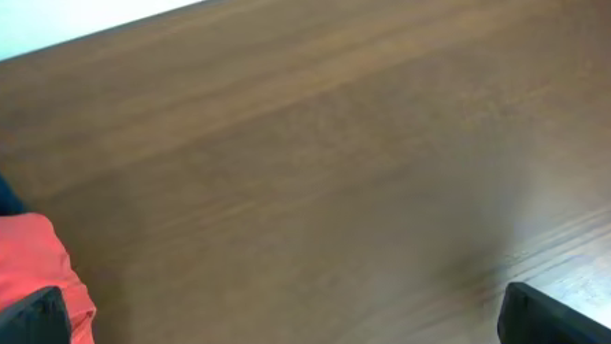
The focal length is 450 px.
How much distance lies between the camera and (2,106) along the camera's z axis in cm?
42.0

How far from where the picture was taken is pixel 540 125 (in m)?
0.53

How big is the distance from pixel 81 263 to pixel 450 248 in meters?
0.36

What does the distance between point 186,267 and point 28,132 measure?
8.05 inches

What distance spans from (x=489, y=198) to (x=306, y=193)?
20.4cm

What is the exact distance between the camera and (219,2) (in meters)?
0.49

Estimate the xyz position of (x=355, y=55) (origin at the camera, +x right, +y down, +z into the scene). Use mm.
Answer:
(57, -133, 506)

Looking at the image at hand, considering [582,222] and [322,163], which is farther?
[582,222]

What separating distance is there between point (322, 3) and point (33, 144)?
345mm

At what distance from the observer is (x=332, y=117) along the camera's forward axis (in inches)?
18.99

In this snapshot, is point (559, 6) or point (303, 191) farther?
point (559, 6)

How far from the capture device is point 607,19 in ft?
1.93

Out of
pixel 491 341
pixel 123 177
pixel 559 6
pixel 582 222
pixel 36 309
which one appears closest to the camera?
pixel 36 309

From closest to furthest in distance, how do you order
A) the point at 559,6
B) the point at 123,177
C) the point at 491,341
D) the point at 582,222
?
the point at 123,177, the point at 491,341, the point at 582,222, the point at 559,6

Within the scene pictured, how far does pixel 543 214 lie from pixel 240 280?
33.8 cm

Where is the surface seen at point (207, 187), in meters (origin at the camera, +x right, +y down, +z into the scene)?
(-0.098, 0.015, 0.440)

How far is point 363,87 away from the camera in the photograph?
1.634 feet

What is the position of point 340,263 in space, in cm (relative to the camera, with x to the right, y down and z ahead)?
(3.4, 9.1, 44.8)

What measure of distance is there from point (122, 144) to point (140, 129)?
0.02 m

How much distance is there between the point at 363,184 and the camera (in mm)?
471

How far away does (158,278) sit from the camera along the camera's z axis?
41.2 centimetres

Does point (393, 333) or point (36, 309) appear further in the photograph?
point (393, 333)

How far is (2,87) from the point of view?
424 mm
